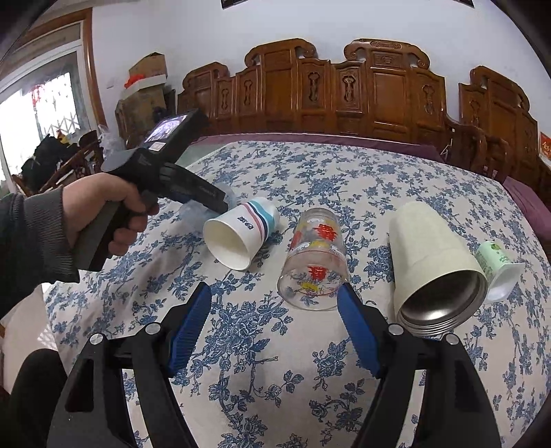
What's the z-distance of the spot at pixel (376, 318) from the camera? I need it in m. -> 0.083 m
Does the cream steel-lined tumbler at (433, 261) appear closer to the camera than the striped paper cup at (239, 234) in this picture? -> Yes
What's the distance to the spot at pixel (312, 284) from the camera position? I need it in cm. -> 22.3 cm
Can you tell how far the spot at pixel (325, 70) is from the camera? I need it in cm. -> 98.8 cm
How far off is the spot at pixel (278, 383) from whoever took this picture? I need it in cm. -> 14.7 cm
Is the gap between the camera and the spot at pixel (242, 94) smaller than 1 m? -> No
